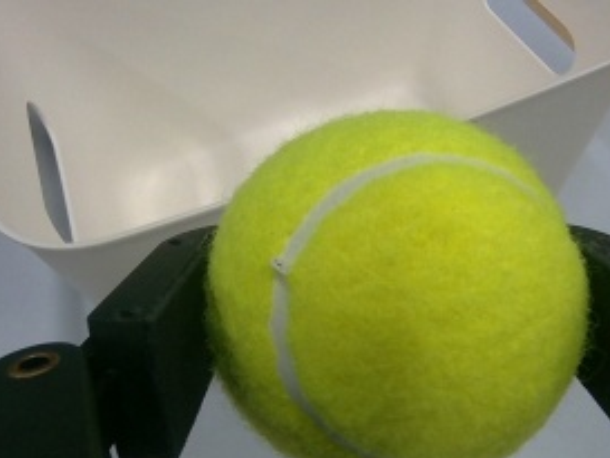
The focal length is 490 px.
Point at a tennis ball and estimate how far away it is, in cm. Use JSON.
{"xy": [396, 278], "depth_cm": 6.8}
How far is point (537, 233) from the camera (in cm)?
7.5
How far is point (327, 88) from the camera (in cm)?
35.3
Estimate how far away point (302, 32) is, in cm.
31.6
